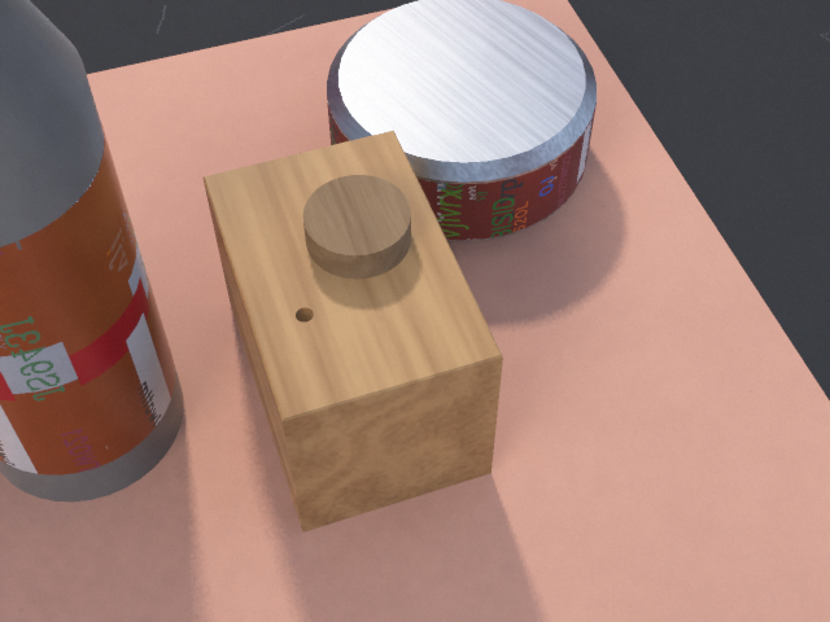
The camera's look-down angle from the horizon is 53°.
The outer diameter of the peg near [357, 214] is 1.0 in.
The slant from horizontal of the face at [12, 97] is 67°.
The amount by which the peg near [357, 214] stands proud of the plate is 0.4 in.
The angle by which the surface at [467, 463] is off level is 90°.
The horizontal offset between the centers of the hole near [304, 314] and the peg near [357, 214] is 1.1 in.
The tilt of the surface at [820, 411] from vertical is 90°.
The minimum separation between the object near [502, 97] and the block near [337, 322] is 0.3 in.
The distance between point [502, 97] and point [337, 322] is 4.4 in.
